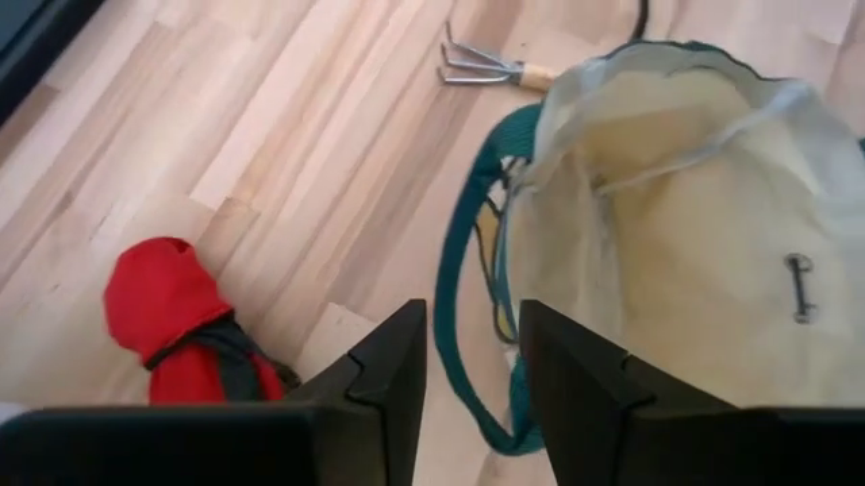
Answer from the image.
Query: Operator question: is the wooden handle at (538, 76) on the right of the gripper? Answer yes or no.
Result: yes
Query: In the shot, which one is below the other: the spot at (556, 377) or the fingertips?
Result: the spot at (556, 377)
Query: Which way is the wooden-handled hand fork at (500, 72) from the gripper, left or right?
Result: right
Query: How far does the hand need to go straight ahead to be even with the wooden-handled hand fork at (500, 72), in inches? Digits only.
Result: 10.2
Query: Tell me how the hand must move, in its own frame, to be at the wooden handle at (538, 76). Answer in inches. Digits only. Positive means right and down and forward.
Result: (2.6, -2.5, 10.1)
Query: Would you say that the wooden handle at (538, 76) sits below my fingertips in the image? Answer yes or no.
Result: no
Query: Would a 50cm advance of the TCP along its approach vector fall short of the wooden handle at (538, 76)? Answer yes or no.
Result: no
